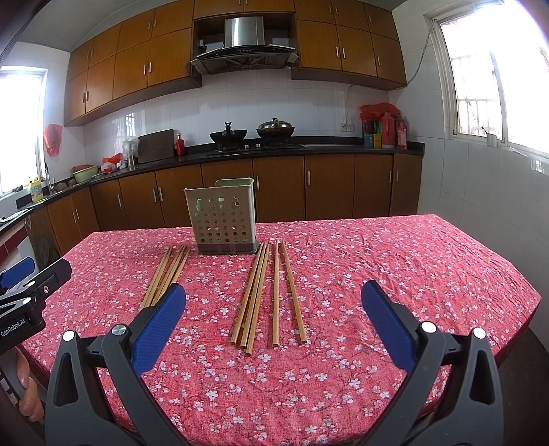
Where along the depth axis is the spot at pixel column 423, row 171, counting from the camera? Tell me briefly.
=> The spot at pixel column 423, row 171 sits 1.575 m from the camera.
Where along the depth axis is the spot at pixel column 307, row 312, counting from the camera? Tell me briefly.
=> The spot at pixel column 307, row 312 sits 0.269 m from the camera.
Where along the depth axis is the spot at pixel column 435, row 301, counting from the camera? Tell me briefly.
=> The spot at pixel column 435, row 301 sits 0.242 m from the camera.
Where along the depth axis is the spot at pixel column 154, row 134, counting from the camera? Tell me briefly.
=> The spot at pixel column 154, row 134 sits 1.728 m from the camera.
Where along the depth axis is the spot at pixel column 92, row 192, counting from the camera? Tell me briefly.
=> The spot at pixel column 92, row 192 sits 1.367 m from the camera.
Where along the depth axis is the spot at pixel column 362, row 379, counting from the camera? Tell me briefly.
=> The spot at pixel column 362, row 379 sits 0.163 m from the camera.
